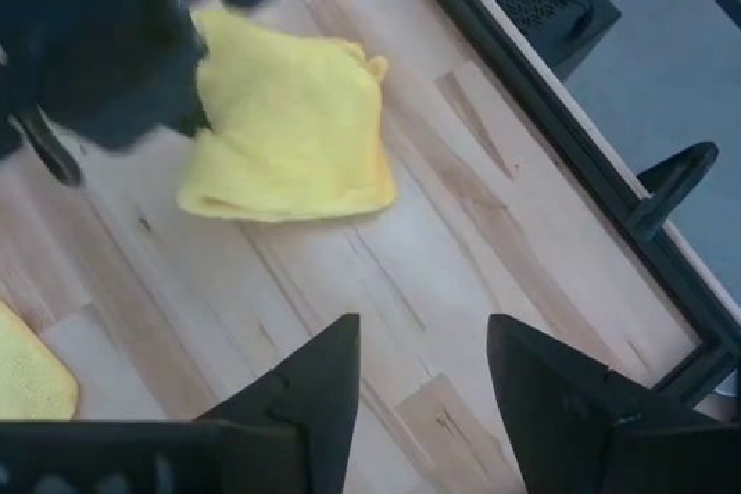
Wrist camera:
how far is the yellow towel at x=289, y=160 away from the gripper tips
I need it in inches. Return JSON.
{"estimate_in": 9.6}

